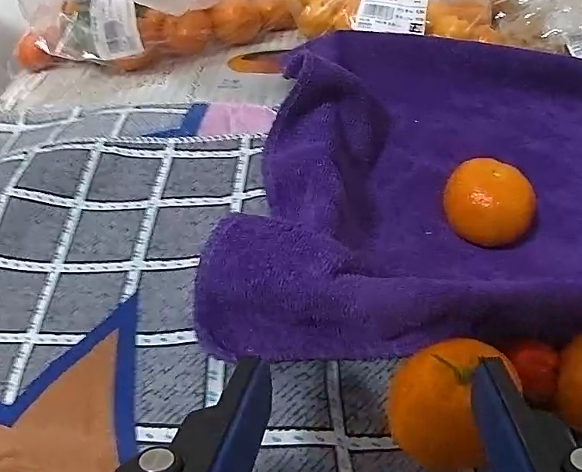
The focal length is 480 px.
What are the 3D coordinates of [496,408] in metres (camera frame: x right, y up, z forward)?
(0.040, -0.035, 0.085)

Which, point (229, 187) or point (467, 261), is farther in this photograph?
point (229, 187)

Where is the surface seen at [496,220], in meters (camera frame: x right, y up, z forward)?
(0.085, 0.007, 0.186)

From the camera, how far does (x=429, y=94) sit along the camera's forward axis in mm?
284

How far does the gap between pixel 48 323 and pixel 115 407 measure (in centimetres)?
5.4

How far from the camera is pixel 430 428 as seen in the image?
124 millimetres

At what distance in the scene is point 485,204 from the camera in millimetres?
186

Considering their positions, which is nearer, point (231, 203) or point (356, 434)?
point (356, 434)

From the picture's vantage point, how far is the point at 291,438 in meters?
0.14

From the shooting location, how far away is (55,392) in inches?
6.24

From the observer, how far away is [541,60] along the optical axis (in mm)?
279

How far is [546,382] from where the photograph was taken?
0.14 m

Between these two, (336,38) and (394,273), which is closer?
(394,273)

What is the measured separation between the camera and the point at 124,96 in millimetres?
305

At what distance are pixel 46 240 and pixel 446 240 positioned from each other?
0.621ft

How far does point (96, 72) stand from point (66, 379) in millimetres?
266

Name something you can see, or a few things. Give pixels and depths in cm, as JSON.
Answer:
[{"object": "large stemmed orange", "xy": [438, 414], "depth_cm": 12.3}, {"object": "purple towel", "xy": [535, 142], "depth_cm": 25.8}, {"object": "grey checkered cloth", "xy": [68, 251], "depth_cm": 21.0}, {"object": "red tomato", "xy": [535, 369], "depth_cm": 14.2}]
